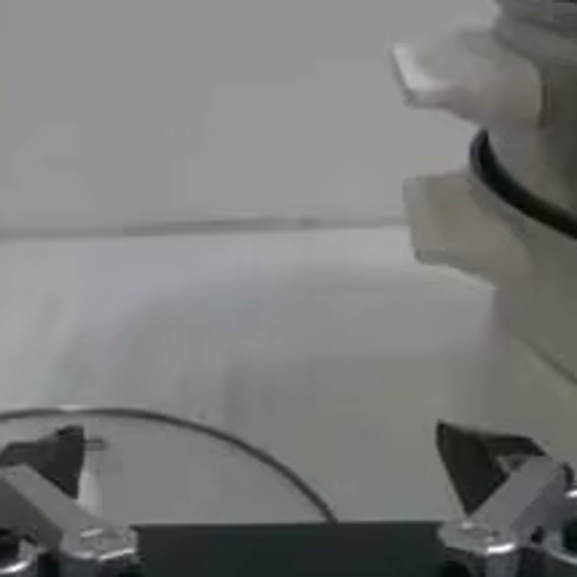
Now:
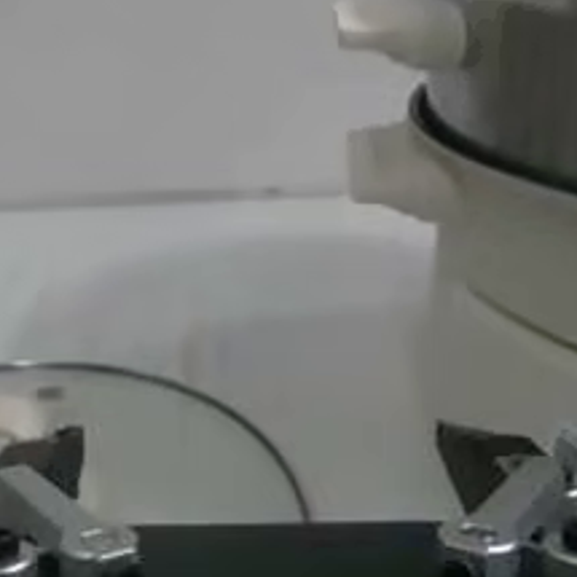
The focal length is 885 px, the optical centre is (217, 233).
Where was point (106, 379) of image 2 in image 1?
[146, 426]
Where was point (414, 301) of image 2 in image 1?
[459, 341]
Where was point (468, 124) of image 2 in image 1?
[537, 184]
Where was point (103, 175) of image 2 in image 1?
[136, 203]
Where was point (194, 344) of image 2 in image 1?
[235, 387]
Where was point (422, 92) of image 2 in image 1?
[484, 138]
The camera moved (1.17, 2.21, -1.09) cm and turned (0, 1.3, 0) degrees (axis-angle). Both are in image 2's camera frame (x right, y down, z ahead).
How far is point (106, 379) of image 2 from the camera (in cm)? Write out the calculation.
Same point in image 1: (146, 426)
Lens distortion: small
Without the rotation = (146, 426) rotated by (0, -1.3, 0) degrees = (126, 426)
Parallax in y = 426 - 379 = 47 px
Pixels from centre = 426 - 233 = 193 px
Depth = (focal length * move down - pixels from centre * move ahead) / parallax = (885 * 2.21 - 193 * (-1.09)) / 47 = (1955.85 - (-210.37)) / 47 = 2166.22 / 47 = 46.1 cm
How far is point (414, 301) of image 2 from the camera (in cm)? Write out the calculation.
Same point in image 1: (459, 341)
Lens distortion: small
Without the rotation = (459, 341) rotated by (0, -1.3, 0) degrees = (438, 340)
Parallax in y = 340 - 301 = 39 px
Pixels from centre = 340 - 233 = 107 px
Depth = (focal length * move down - pixels from centre * move ahead) / parallax = (885 * 2.21 - 107 * (-1.09)) / 39 = (1955.85 - (-116.63)) / 39 = 2072.48 / 39 = 53.1 cm
